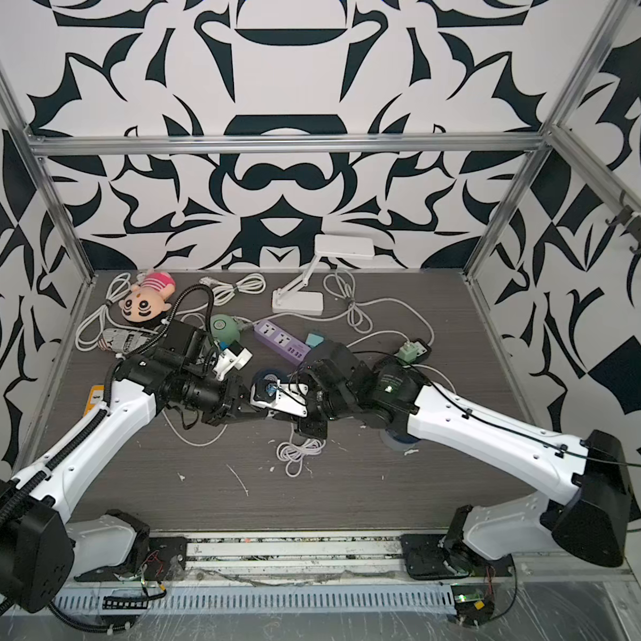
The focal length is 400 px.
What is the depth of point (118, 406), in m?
0.517
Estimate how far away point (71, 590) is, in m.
0.726
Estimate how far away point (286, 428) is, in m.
0.919
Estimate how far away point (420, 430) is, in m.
0.510
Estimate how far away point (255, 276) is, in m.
1.157
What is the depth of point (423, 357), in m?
1.014
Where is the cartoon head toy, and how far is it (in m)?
(151, 292), 1.068 m
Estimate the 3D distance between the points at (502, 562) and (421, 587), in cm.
16.1
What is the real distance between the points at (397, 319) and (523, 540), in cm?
63.4
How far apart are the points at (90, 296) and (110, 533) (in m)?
0.770
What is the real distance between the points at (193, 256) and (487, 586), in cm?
102.4
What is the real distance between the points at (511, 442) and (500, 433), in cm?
1.4
